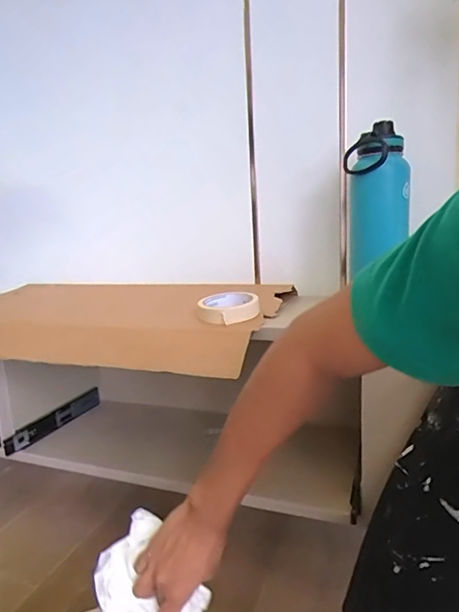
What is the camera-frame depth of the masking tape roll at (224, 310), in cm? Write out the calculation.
Opposite edges: (197, 312), (259, 304)
Physical size across the view ≈ 10.3 cm
Apparent size = sqrt((259 - 197)^2 + (312 - 304)^2) = 63 px
Focal length ≈ 440 px
Depth = focal length * physical size / apparent size = 440 * 10.3 / 63 = 71.9 cm
